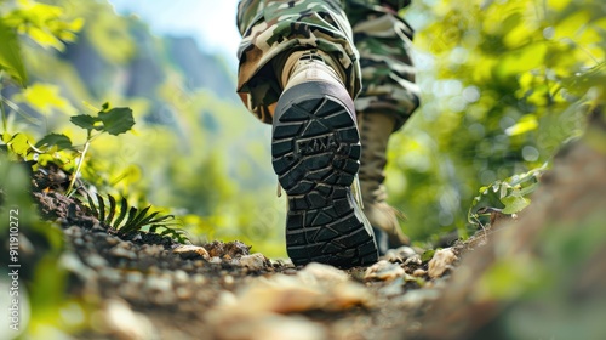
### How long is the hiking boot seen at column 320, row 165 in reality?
0.33 metres

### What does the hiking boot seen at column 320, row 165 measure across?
0.13 metres

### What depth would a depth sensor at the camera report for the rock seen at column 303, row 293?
0.95 metres

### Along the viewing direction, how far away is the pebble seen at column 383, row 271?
1.22 metres

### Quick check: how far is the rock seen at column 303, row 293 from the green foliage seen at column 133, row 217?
0.64 metres

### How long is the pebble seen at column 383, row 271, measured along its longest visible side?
0.05 metres

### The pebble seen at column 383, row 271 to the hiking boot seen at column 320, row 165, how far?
0.22 metres

